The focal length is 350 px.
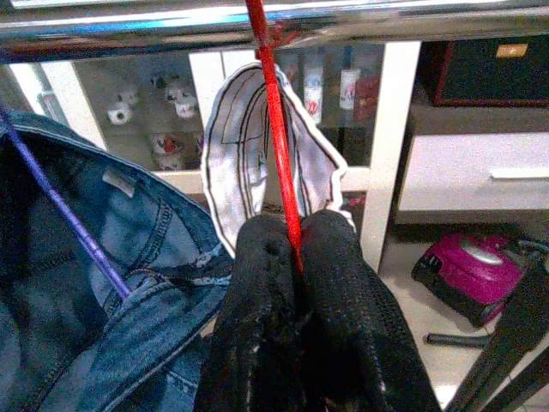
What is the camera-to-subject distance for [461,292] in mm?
996

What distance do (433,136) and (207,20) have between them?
779 millimetres

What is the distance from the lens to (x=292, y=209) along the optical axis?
90mm

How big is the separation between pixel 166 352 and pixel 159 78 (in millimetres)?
728

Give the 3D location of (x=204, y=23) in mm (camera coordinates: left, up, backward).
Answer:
(25, 65, -126)

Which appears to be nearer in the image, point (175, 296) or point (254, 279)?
point (254, 279)

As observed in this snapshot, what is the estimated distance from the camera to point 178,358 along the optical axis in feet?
0.68

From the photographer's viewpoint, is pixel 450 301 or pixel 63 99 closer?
pixel 63 99

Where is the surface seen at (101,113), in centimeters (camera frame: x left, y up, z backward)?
(40.2, 20.5, -81.0)

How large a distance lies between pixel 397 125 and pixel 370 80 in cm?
12.8

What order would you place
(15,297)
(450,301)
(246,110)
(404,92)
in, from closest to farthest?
(246,110) → (15,297) → (404,92) → (450,301)

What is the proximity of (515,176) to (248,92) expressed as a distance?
0.88 m

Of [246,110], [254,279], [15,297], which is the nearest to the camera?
[254,279]

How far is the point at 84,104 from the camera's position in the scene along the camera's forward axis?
2.493ft

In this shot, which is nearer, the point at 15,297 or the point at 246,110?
the point at 246,110

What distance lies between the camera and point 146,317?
196 mm

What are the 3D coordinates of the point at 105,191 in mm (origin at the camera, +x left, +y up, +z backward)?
(133, 8, -275)

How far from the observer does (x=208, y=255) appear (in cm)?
27.8

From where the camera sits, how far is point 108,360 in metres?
0.19

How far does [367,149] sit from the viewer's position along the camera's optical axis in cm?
86.6

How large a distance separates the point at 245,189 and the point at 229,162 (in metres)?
0.02

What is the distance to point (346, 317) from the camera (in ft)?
0.20

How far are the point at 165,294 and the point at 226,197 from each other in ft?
0.27
